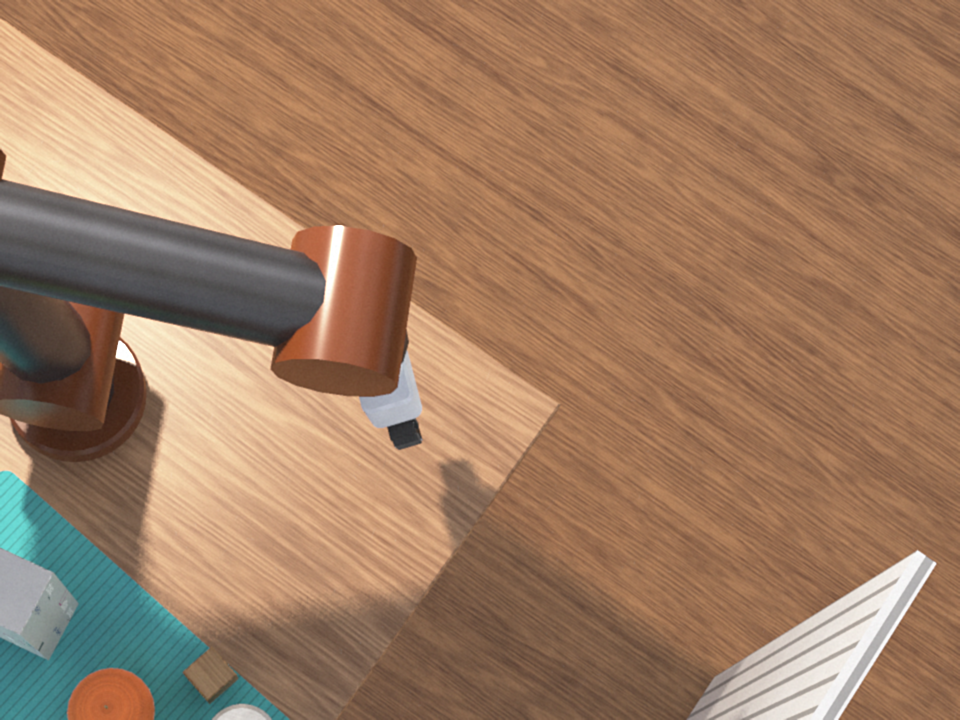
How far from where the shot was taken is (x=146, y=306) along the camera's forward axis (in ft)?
4.971

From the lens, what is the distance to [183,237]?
1.521m

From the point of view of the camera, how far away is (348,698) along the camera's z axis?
189.1 centimetres

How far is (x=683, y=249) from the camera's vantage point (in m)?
2.816

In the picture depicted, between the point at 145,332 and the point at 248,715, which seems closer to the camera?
the point at 248,715

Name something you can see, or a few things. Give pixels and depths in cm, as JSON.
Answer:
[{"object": "cube", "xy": [210, 675], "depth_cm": 185.0}]

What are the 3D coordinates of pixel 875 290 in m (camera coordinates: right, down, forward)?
(0.571, -0.100, 2.820)

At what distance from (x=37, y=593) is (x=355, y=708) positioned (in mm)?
950

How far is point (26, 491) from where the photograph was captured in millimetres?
1922

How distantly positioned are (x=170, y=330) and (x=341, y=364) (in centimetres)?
47.6

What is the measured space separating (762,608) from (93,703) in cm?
115.4

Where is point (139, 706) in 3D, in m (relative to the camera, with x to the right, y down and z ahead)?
(-0.316, 0.321, 1.810)

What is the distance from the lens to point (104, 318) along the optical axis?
1.797m

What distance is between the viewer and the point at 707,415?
2.751 meters

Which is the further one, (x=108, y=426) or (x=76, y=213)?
(x=108, y=426)

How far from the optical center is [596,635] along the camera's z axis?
2654 millimetres

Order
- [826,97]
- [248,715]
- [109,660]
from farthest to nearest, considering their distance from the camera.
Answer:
1. [826,97]
2. [109,660]
3. [248,715]

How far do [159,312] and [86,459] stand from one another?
1.461 feet
